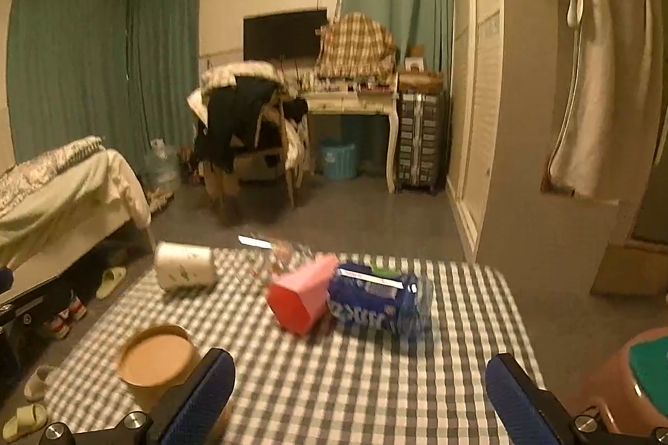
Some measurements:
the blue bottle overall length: 4.5 inches.
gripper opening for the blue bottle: 2.5 inches.
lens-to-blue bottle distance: 13.3 inches.
